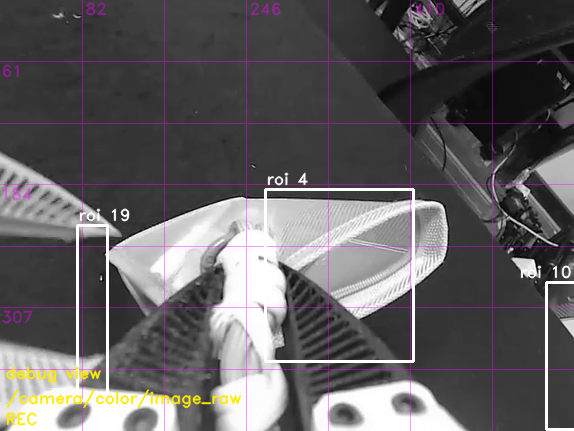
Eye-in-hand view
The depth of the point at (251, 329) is 10 cm.
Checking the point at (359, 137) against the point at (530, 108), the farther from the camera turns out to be the point at (530, 108).
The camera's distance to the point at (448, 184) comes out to 47 cm.
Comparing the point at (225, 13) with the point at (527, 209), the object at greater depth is the point at (527, 209).
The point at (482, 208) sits 161 cm from the camera.
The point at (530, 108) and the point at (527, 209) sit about 47 cm from each other.
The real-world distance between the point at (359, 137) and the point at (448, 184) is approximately 12 cm.
